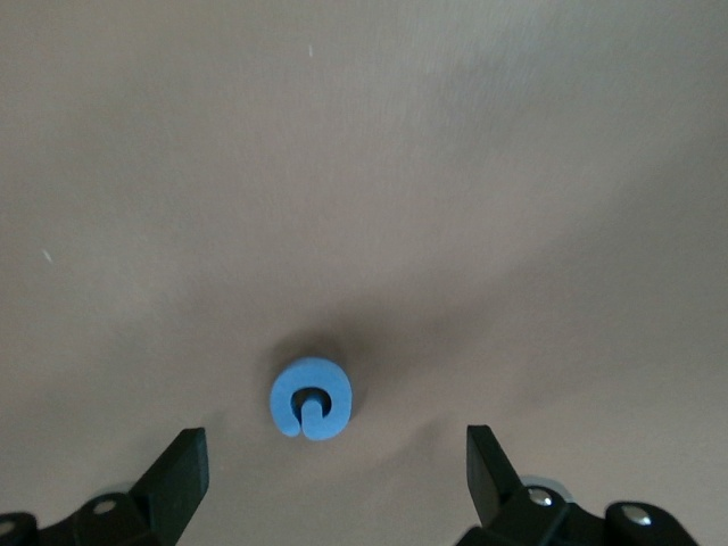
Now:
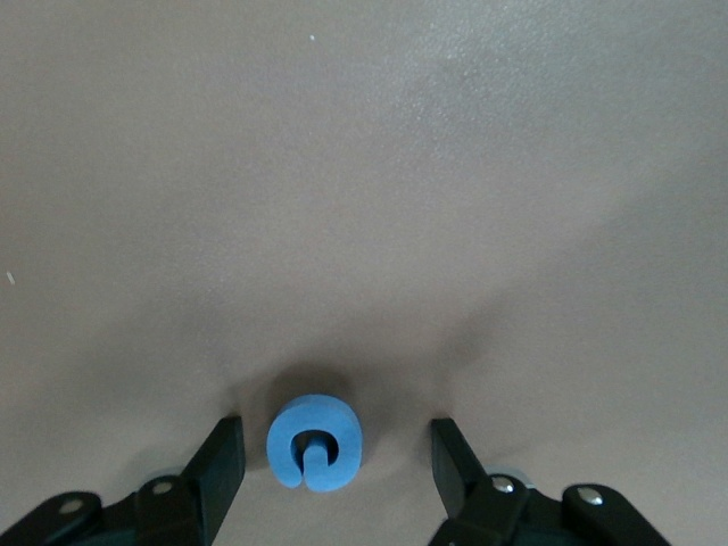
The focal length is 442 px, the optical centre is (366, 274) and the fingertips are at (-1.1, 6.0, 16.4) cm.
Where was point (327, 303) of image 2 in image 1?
[322, 279]
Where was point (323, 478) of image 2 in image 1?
[318, 428]
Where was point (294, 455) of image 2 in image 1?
[293, 408]
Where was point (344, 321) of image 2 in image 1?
[338, 295]
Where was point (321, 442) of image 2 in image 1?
[317, 398]
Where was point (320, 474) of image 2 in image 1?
[315, 425]
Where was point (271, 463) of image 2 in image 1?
[273, 416]
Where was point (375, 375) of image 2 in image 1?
[367, 341]
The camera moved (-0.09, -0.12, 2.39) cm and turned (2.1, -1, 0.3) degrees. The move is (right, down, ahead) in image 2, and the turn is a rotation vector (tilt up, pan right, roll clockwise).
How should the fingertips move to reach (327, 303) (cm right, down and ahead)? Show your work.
Same point in image 1: (322, 279)
Lens distortion: small
Without the rotation = (322, 279) rotated by (-2.1, 1, -0.3) degrees = (330, 295)
Shift in y = 295 − 303 = -8 px, too small to triangulate
Depth ≈ 14.4 cm
Right of the camera = (x − centre x) × depth ÷ focal length = (327 − 366) × 14.4 ÷ 442 = -1.3 cm
Down from the camera = (y − centre y) × depth ÷ focal length = (303 − 274) × 14.4 ÷ 442 = 0.9 cm
From the fingertips = (right, down, depth) − fingertips = (-1.3, 0.9, 14.4) − (-1.1, 6.0, 16.4) = (-0.2, -5.1, -2.0) cm
Would closing now pinch that exact spot? no
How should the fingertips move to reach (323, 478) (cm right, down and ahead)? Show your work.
Same point in image 1: (318, 428)
Lens distortion: small
Without the rotation = (318, 428) rotated by (-2.1, 1, -0.3) degrees = (326, 446)
Shift in y = 446 − 478 = -32 px
Pixels from centre = 446 − 274 = 172 px
Depth = (focal length × move down − pixels from centre × move ahead) ÷ shift = (442 × (-0.12) − 172 × 2.39) ÷ (-32) = (-53.04 − 411.08) ÷ (-32) = -464.12 ÷ (-32) = 14.5 cm
Right of the camera = (x − centre x) × depth ÷ focal length = (323 − 366) × 14.5 ÷ 442 = -1.4 cm
Down from the camera = (y − centre y) × depth ÷ focal length = (478 − 274) × 14.5 ÷ 442 = 6.7 cm
From the fingertips = (right, down, depth) − fingertips = (-1.4, 6.7, 14.5) − (-1.1, 6.0, 16.4) = (-0.3, 0.7, -1.9) cm
Would closing now pinch that exact spot? yes
